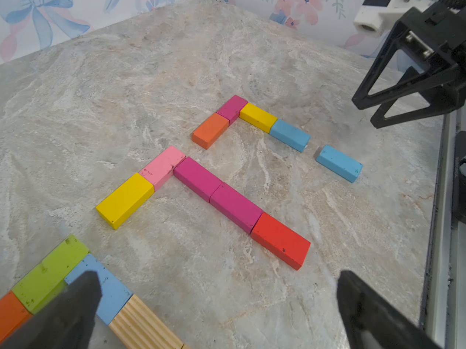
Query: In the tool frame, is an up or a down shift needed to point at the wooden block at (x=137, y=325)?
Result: It's down.
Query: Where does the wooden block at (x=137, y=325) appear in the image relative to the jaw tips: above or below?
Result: In the image, the wooden block at (x=137, y=325) is below the jaw tips.
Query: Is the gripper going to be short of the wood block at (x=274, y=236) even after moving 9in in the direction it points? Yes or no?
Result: No.
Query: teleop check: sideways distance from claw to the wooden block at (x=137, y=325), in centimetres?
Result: Looks like 7.1cm left.
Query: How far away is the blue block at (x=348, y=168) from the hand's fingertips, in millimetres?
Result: Something like 315mm.
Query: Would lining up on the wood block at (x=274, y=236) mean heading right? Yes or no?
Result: Yes.
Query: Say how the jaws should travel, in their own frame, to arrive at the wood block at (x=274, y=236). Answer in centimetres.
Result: It's 6.2cm right, 12.7cm down and 13.8cm forward.
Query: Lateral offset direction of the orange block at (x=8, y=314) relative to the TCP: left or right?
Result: I'd say left.
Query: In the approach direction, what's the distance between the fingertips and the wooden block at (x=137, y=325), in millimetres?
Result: I'd say 61mm.
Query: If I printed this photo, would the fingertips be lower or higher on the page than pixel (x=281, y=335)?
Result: In the photo, the fingertips appear higher than pixel (x=281, y=335).
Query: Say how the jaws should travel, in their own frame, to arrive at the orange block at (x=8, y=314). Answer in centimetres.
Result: Shift 17.9cm left, 13.2cm down and 6.3cm forward.
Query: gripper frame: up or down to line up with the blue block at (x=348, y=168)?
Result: You'd move down.
